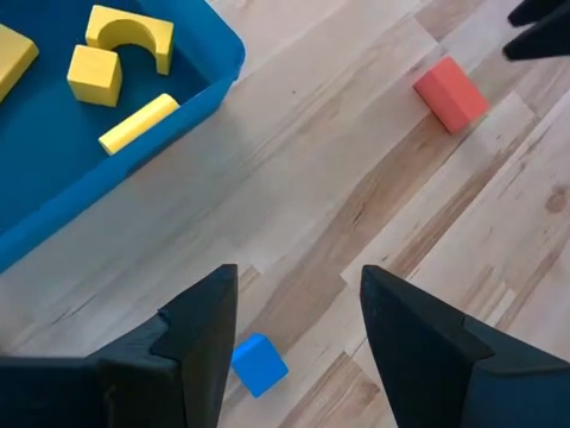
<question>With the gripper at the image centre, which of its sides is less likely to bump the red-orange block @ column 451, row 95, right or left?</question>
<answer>left</answer>
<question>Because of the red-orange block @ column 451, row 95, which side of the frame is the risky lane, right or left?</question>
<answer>right</answer>
